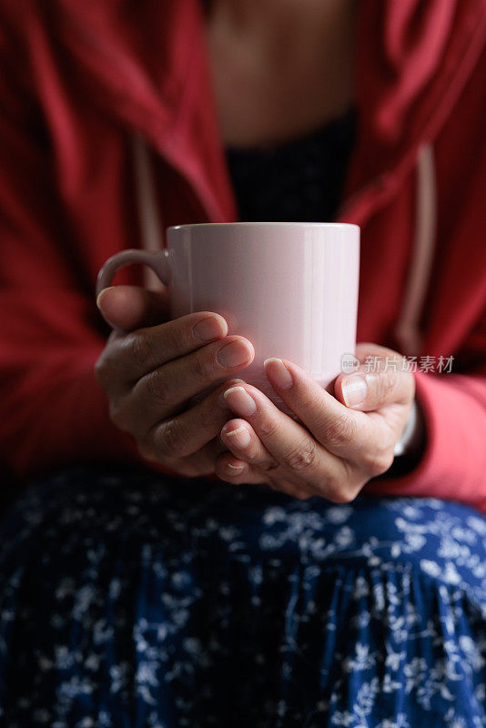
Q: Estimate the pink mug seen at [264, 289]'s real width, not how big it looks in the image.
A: It's about 8.0 centimetres across.
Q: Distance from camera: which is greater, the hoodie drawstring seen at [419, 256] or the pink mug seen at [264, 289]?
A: The hoodie drawstring is further.
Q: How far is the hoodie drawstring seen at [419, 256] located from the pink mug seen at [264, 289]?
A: I'd say 22.1 centimetres.
